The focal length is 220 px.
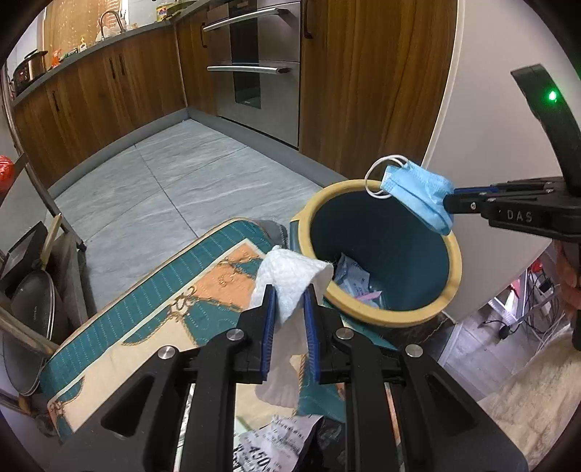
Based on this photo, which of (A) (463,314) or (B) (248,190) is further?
(B) (248,190)

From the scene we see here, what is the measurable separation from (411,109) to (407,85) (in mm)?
59

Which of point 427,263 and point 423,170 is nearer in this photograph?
point 423,170

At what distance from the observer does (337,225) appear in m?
0.41

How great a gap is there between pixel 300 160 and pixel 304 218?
529mm

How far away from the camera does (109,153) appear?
3.362 ft

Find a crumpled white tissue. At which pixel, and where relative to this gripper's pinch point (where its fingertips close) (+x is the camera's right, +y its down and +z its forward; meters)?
(291,276), offset (0.002, -0.014, -0.012)

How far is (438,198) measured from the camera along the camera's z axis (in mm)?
173

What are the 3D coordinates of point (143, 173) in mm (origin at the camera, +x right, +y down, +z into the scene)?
(-703, -315, 890)

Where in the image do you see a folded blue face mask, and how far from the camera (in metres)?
(418, 194), 0.180 metres

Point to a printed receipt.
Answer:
(276,443)

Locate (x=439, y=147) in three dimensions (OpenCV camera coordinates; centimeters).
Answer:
(26.2, -15.8, 30.0)

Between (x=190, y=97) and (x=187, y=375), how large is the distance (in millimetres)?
1569

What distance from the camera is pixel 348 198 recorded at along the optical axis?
0.38 m

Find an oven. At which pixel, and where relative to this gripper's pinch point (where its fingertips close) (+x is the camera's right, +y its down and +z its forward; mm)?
(254, 69), offset (-110, -595, 452)

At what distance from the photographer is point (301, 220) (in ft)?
1.02

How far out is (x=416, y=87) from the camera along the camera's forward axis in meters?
0.34

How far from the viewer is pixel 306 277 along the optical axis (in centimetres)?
11.6

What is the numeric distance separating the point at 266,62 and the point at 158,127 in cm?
101.9

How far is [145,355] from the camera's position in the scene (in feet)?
0.69

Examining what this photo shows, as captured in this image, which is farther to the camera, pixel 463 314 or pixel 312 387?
pixel 463 314
